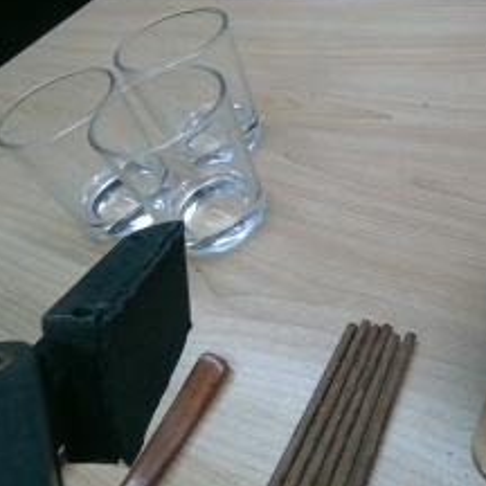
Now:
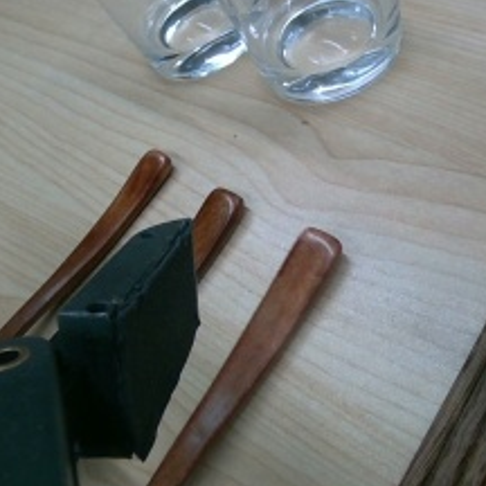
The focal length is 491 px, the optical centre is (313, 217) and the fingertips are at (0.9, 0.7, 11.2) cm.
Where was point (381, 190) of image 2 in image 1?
[247, 317]
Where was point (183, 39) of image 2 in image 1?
[111, 209]
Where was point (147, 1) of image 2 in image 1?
[82, 181]
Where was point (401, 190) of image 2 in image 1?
[261, 316]
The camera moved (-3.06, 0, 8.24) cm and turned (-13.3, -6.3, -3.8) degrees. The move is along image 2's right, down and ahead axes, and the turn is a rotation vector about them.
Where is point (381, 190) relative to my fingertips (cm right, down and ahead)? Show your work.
Same point in image 1: (247, 317)
Lens distortion: small
With the camera's turn undone = (247, 317) rotated by (13.3, 6.3, 3.8) degrees = (300, 199)
Parallax in x = 300 - 381 = -81 px
Pixels from centre = 300 - 313 = -13 px
Depth = (focal length * move right - pixels from centre * move ahead) / parallax = (491 * (-3.06) - (-13) * 8.24) / (-81) = (-1502.46 - (-107.12)) / (-81) = -1395.34 / (-81) = 17.2 cm
Right of the camera = (x - centre x) * depth / focal length = (381 - 313) * 17.2 / 491 = 2.4 cm
Down from the camera = (y - centre y) * depth / focal length = (190 - 217) * 17.2 / 491 = -0.9 cm
From the fingertips = (right, down, depth) - fingertips = (2.4, -0.9, 17.2) - (0.9, 0.7, 11.2) = (1.5, -1.6, 6.0) cm
Between the fingers? no
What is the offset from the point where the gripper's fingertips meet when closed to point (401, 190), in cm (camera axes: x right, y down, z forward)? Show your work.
Same point in image 1: (261, 316)
Lens distortion: small
With the camera's turn undone = (261, 316) rotated by (13.3, 6.3, 3.8) degrees = (313, 199)
Parallax in x = 313 - 401 = -88 px
Pixels from centre = 313 - 313 = 0 px
Depth = (focal length * move right - pixels from centre * move ahead) / parallax = (491 * (-3.06) - 0 * 8.24) / (-88) = (-1502.46 - 0) / (-88) = -1502.46 / (-88) = 17.1 cm
Right of the camera = (x - centre x) * depth / focal length = (401 - 313) * 17.1 / 491 = 3.1 cm
Down from the camera = (y - centre y) * depth / focal length = (190 - 217) * 17.1 / 491 = -0.9 cm
From the fingertips = (right, down, depth) - fingertips = (3.1, -0.9, 17.1) - (0.9, 0.7, 11.2) = (2.2, -1.6, 5.9) cm
Between the fingers? no
